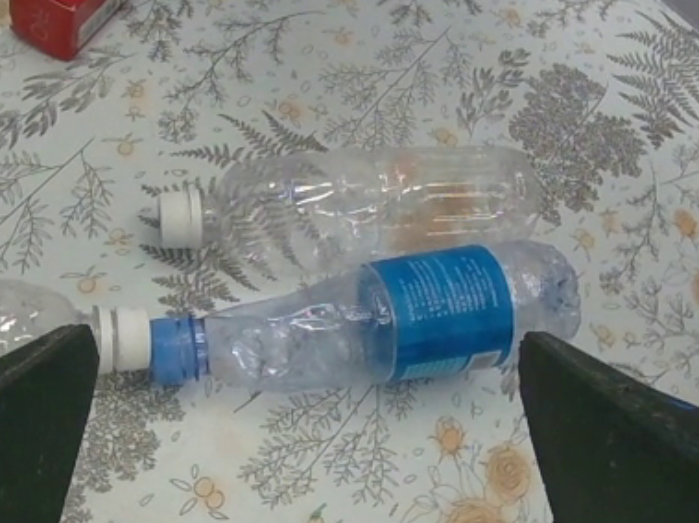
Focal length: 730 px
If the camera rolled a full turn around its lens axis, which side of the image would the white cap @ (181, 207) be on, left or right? left
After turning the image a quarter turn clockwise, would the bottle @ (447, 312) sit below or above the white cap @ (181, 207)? below
